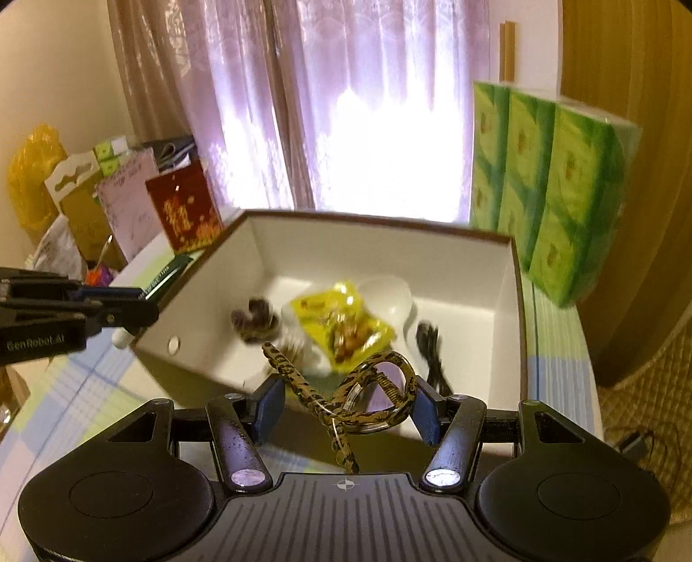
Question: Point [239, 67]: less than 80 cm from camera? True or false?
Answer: false

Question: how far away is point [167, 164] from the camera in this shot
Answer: 127.4 cm

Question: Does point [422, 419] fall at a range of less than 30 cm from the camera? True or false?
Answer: true

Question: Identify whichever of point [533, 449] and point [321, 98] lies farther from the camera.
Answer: point [321, 98]

